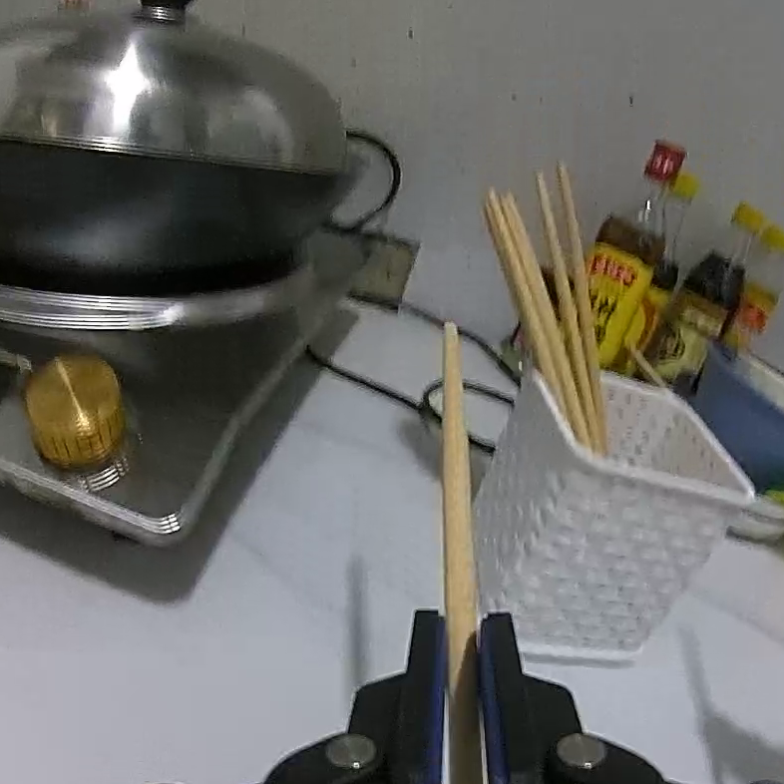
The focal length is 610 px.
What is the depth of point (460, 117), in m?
0.536
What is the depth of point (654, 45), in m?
0.481
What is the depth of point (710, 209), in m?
0.571
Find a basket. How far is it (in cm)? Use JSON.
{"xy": [587, 546], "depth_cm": 25.4}
